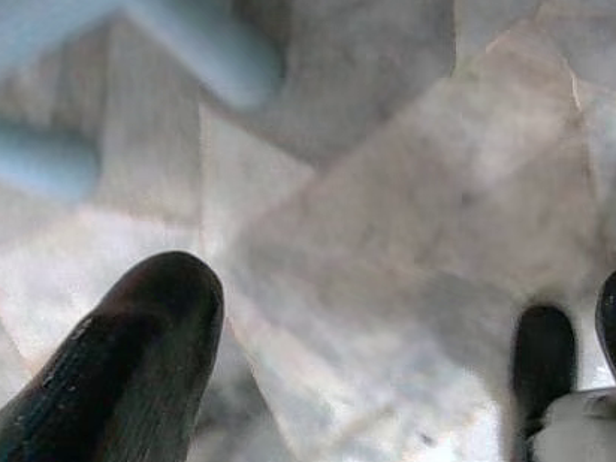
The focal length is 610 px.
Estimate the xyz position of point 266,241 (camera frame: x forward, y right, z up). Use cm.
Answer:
(72.5, -4.6, -1.3)

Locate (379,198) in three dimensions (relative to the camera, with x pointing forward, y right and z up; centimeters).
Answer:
(69.2, 8.2, 3.6)

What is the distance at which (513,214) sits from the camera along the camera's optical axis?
65.1 centimetres

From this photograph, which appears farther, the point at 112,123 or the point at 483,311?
the point at 112,123

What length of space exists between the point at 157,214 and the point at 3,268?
23.0 cm

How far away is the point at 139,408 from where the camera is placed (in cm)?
7.0

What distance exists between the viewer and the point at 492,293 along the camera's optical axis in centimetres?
65.2

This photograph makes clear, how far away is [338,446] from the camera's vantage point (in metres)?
0.68

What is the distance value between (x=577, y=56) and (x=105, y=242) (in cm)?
59.7

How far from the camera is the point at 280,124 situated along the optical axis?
728 mm

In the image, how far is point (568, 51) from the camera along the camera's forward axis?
64.6cm

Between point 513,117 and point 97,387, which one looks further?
point 513,117

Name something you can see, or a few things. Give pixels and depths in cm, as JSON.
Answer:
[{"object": "marble floor", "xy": [486, 142], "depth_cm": 66.3}]

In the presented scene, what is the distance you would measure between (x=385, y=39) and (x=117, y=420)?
2.250 feet

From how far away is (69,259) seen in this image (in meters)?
0.80

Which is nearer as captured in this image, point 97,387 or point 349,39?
point 97,387

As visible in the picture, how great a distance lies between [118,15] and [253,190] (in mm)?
278

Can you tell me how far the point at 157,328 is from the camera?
7.7 centimetres
